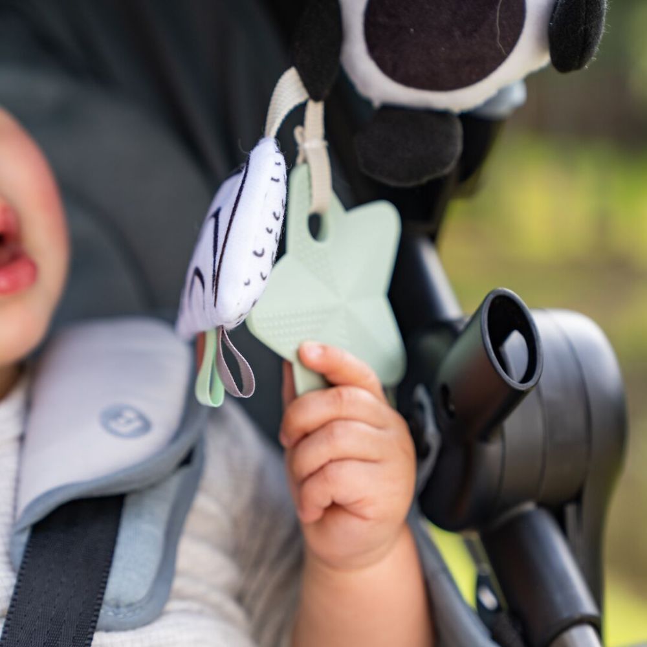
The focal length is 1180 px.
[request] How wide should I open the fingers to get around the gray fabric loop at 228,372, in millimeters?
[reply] Roughly 10 millimeters.
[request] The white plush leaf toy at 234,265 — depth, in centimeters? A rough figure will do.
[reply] The white plush leaf toy at 234,265 sits about 36 centimeters away.
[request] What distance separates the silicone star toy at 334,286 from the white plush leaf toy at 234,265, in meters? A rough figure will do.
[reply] The distance is about 0.09 meters.
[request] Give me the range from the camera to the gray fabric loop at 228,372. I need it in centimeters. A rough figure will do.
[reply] Close to 38 centimeters.
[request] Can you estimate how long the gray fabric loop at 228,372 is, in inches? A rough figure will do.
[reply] It comes to about 1 inch.
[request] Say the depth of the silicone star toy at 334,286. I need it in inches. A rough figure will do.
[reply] 18 inches, roughly.
